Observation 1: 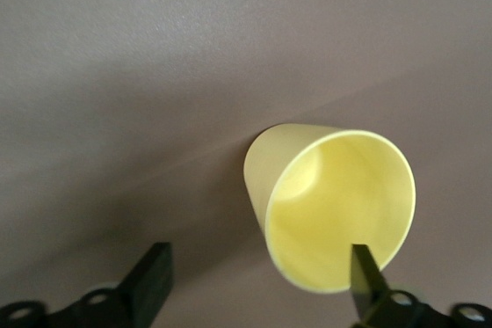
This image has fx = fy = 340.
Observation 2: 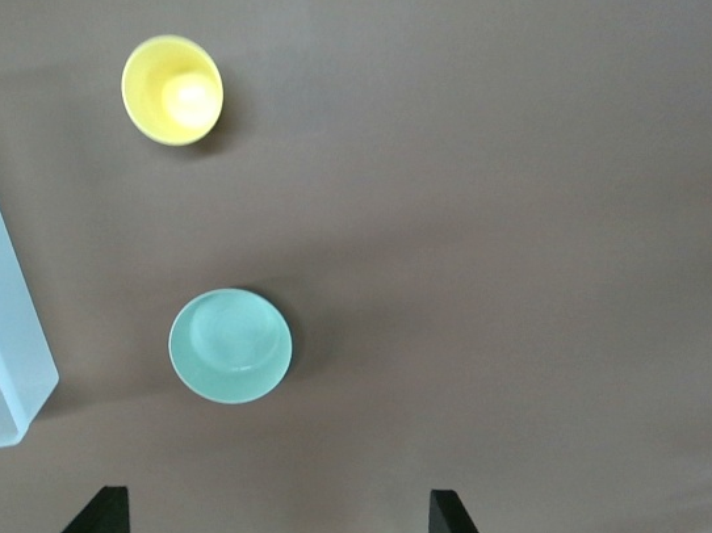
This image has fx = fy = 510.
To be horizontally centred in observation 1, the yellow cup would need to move left.
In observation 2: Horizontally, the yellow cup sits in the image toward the left.
